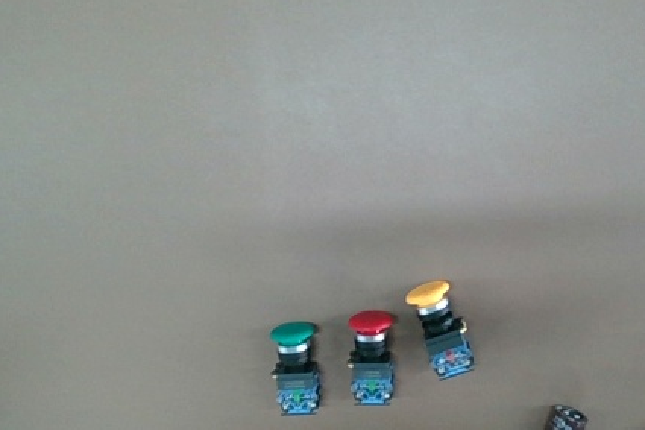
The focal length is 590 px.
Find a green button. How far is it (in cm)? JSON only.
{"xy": [289, 335], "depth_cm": 51.2}
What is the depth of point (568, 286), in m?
0.515
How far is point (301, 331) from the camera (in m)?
0.515
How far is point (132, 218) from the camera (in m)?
0.527
